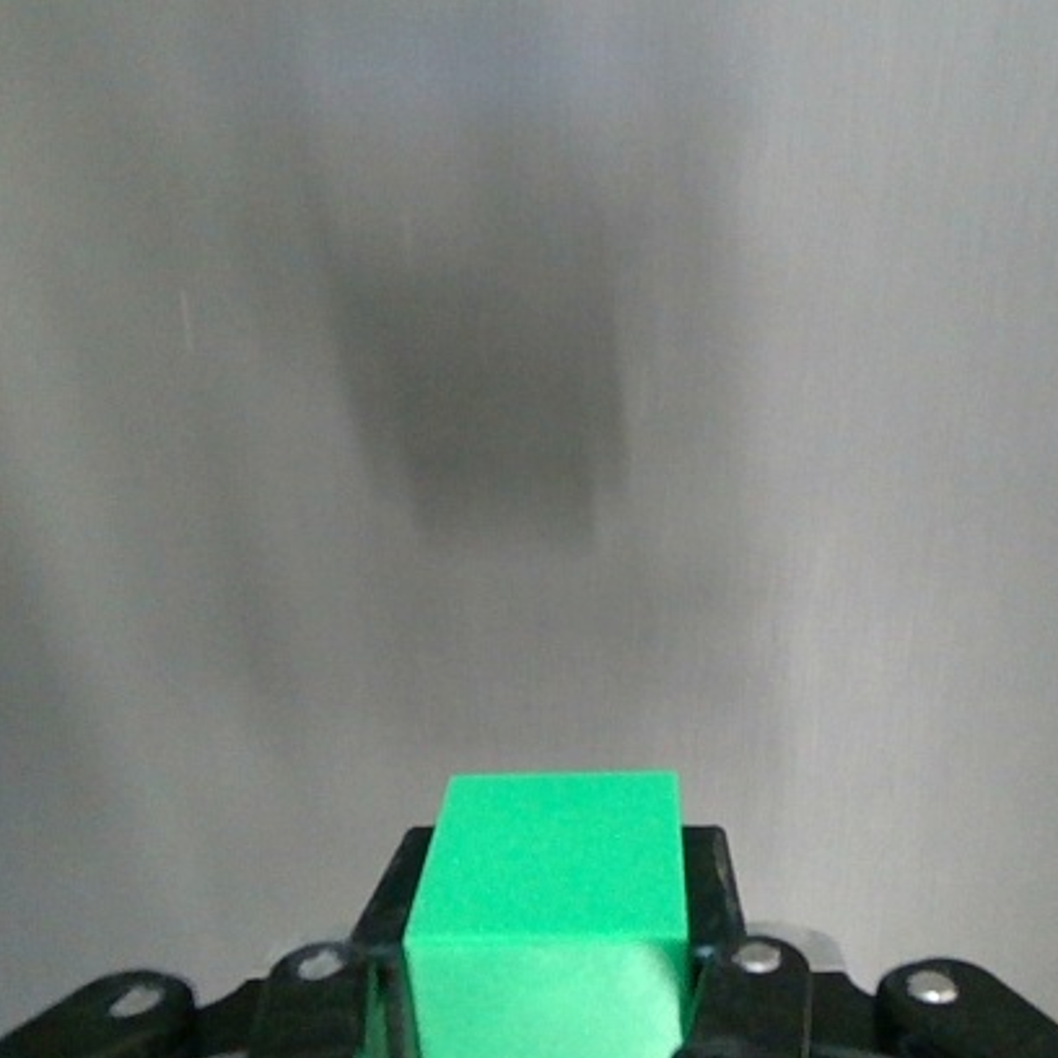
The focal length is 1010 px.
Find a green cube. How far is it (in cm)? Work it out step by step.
Pixel: (545, 940)
Opposite edges: (408, 959), (686, 952)
Apparent span = √((686 - 408)² + (959 - 952)²) = 278 px
True span ≈ 3.3 cm
Depth = focal length · true span / apparent span = 1010 · 3.3 / 278 = 12.0 cm
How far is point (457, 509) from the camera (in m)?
0.205
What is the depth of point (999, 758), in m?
0.227
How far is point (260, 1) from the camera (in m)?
0.166
